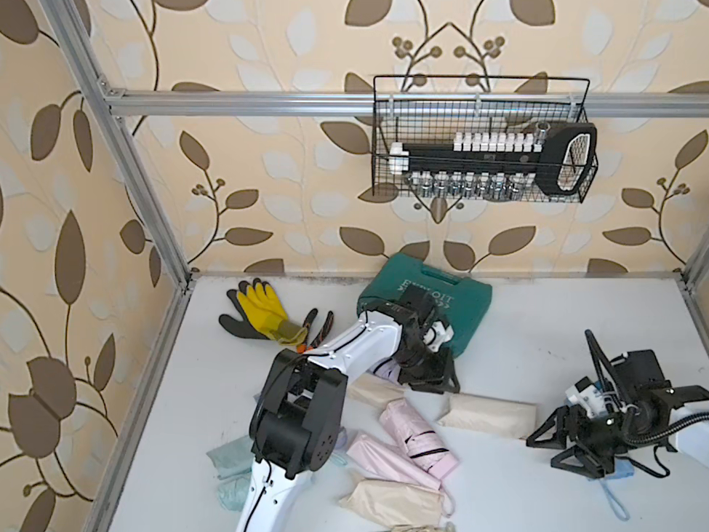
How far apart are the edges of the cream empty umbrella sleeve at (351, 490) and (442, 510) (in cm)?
15.7
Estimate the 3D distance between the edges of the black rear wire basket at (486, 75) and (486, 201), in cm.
22.5
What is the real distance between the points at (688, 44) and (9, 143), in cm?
104.1
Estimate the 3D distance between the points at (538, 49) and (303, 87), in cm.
40.0
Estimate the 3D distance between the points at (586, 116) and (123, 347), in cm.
93.1
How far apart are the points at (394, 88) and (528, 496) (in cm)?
73.8
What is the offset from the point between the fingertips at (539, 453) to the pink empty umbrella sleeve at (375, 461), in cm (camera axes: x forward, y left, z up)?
4.7, 26.5, -2.4
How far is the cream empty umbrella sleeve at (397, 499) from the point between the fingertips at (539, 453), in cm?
24.3
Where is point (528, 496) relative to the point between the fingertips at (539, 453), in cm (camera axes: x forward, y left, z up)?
5.1, 0.6, -8.6
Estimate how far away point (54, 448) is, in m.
0.844
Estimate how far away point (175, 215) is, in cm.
114.6
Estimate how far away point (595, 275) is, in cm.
125.4
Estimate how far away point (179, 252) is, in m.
1.222
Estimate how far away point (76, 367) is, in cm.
88.7
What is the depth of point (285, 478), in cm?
63.4
